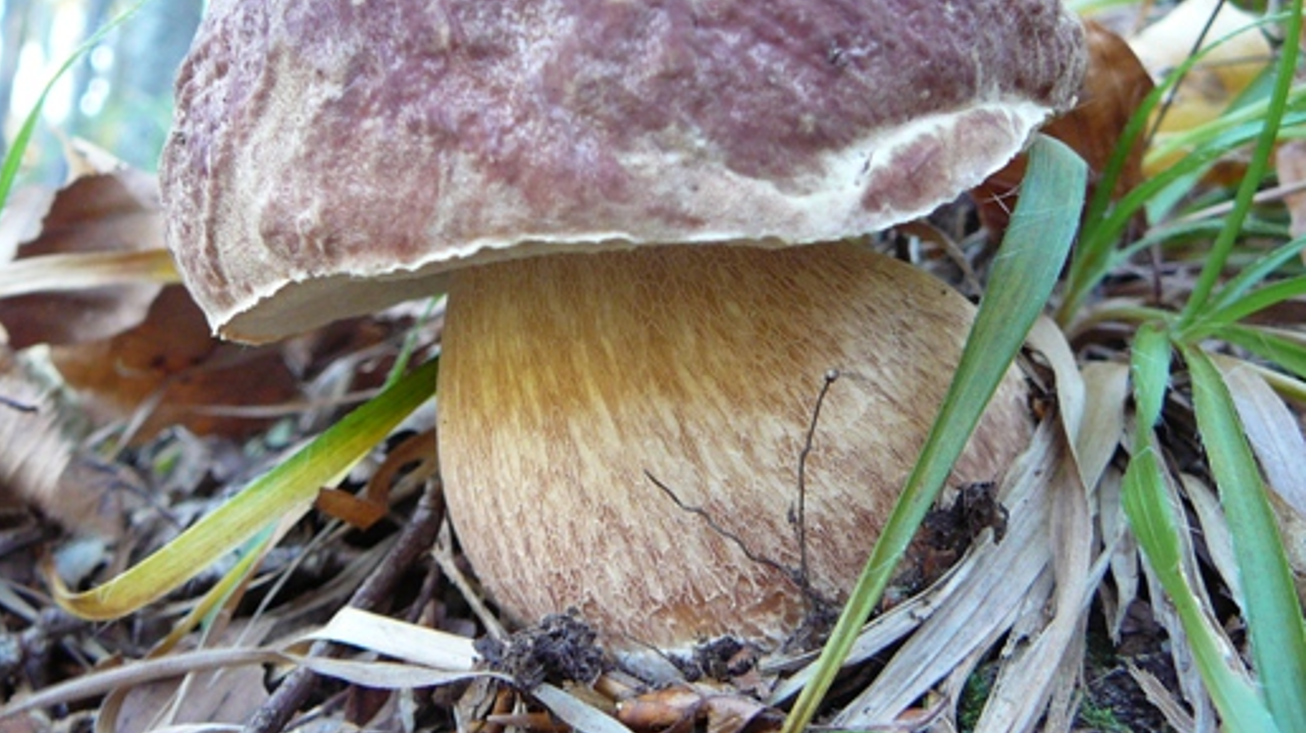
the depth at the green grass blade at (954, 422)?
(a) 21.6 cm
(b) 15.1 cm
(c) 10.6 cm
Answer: (b) 15.1 cm
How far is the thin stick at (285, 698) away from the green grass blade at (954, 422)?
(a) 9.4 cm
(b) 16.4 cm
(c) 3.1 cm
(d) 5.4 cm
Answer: (a) 9.4 cm
